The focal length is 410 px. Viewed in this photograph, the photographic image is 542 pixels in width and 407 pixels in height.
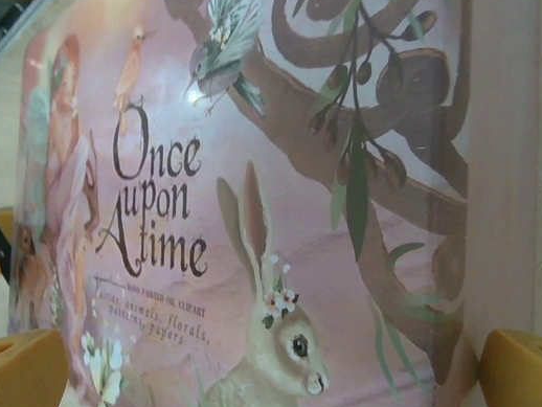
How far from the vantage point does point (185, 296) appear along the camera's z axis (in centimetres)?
11.8

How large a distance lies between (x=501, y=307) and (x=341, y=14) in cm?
8.0

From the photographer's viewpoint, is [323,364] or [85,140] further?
[85,140]

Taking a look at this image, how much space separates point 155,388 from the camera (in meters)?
0.127

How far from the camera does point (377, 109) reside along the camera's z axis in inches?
3.25

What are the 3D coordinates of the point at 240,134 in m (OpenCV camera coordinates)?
(-0.008, -0.018, 0.107)

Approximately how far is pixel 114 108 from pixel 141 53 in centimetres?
2.4

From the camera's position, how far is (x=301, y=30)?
3.78 inches

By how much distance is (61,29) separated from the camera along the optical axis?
7.43 inches

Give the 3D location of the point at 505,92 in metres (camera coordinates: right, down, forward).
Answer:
(0.058, -0.027, 0.100)

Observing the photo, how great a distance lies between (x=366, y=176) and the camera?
0.272 ft

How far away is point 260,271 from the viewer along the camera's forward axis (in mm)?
101

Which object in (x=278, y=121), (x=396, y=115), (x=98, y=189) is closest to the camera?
(x=396, y=115)

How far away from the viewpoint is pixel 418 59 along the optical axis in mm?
77

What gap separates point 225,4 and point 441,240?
3.33 inches

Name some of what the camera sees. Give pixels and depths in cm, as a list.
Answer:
- tin [280, 161]: 9.9 cm

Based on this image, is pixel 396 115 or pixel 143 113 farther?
pixel 143 113

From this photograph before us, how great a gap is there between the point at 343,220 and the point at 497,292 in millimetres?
44
